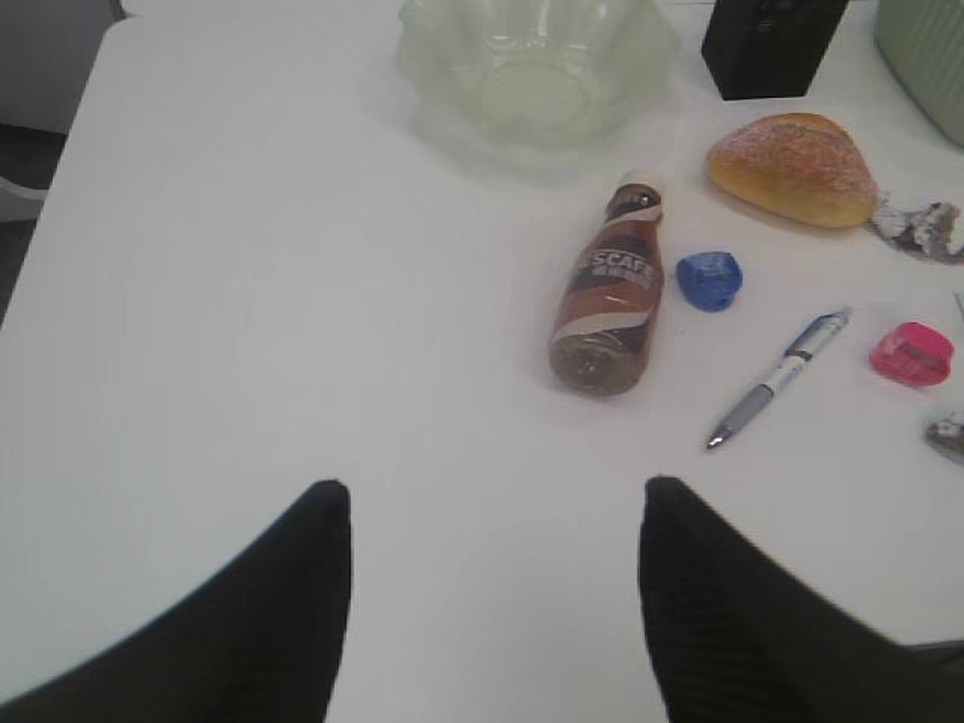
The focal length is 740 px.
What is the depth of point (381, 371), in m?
0.457
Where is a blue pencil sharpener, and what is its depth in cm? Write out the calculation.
Position in the image: (711, 277)
Endpoints: (683, 290), (740, 271)
Span in the image = √((740 - 683)² + (290 - 271)²) = 60 px
Physical span ≈ 3.8 cm
Depth = focal length × physical span / span in the image = 740 × 3.8 / 60 = 46.9 cm
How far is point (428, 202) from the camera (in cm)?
54.0
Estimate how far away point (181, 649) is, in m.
0.073
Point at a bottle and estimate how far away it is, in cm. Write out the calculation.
Position in the image: (600, 342)
Endpoints: (574, 271), (660, 296)
Span in the image = √((660 - 574)² + (296 - 271)²) = 90 px
Physical span ≈ 5.3 cm
Depth = focal length × physical span / span in the image = 740 × 5.3 / 90 = 43.6 cm
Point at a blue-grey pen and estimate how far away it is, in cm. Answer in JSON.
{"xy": [829, 324], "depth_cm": 47.5}
